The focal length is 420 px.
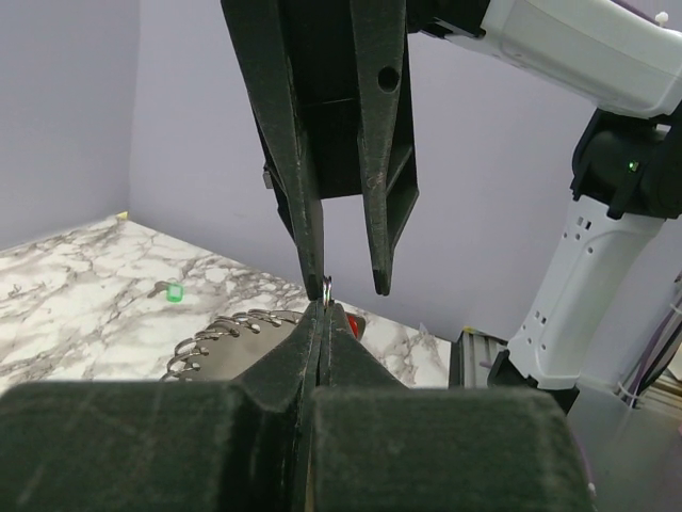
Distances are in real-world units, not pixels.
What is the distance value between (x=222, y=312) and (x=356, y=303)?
0.28 meters

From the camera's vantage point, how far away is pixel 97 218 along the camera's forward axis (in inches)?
32.34

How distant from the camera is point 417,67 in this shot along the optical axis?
66.6 cm

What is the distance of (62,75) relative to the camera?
64.4 cm

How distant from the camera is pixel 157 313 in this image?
604 mm

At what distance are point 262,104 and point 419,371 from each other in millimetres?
559

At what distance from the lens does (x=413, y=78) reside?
0.67 metres

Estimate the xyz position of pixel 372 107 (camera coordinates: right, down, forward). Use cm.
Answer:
(1.1, -5.8, 15.7)

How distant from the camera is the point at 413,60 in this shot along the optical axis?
0.66 meters

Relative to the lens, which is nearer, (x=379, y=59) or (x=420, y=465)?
(x=420, y=465)

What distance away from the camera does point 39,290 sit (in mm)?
579

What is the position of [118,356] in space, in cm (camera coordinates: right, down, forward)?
(-27.7, 11.8, 50.9)

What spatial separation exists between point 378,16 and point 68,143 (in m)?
0.73

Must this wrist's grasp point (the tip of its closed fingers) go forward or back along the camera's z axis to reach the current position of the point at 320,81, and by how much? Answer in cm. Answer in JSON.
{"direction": "forward", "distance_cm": 2.9}

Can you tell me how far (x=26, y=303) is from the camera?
549mm

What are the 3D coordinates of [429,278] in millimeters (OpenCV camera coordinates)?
(162, 33, 785)

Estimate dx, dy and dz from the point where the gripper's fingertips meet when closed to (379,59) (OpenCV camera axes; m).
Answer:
(0.020, -0.094, 0.006)

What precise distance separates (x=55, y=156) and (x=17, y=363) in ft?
1.25

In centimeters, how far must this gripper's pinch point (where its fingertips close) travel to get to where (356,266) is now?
65.7

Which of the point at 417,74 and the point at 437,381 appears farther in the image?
the point at 417,74

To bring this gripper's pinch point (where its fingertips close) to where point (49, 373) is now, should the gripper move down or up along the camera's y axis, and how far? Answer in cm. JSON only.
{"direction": "down", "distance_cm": 10.7}

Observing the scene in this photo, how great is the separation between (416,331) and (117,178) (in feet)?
2.18

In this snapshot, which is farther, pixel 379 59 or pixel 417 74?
pixel 417 74

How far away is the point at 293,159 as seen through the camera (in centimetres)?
15.9

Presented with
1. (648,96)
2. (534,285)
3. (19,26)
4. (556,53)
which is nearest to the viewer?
(556,53)

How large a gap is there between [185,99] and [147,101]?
8.4 centimetres

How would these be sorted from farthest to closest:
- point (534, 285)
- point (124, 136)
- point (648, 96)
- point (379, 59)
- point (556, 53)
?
1. point (124, 136)
2. point (534, 285)
3. point (648, 96)
4. point (556, 53)
5. point (379, 59)
